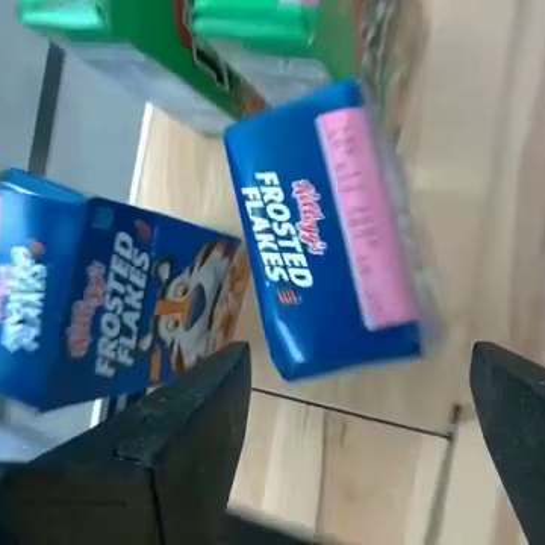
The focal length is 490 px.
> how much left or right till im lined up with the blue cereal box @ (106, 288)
Best guess: 8.3 cm to the left.
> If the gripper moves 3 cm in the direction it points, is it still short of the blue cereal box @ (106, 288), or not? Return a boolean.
True
